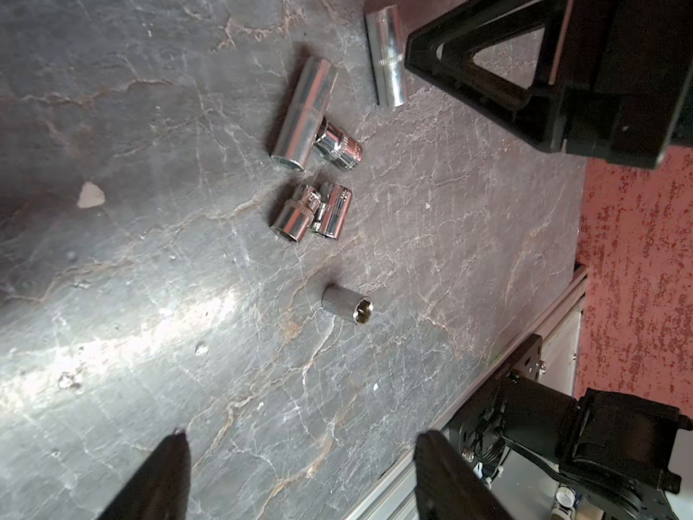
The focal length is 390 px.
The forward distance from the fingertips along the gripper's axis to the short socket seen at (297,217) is 103 mm.
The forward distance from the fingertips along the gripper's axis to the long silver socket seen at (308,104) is 120 mm.
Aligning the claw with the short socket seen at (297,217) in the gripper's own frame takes 2 mm left and 12 mm up.
